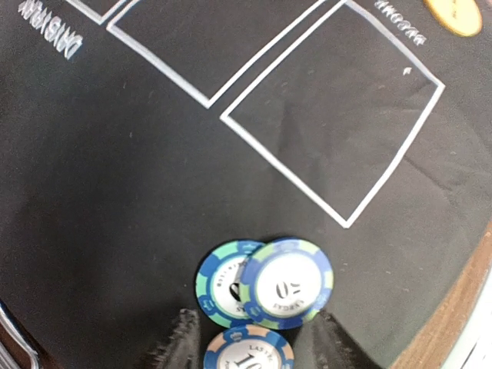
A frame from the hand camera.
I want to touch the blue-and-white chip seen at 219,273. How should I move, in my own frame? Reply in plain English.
In the end effector's own frame, reaching the blue-and-white chip seen at 219,273 takes a move of 14 millimetres left, 16 millimetres up and 12 millimetres forward.
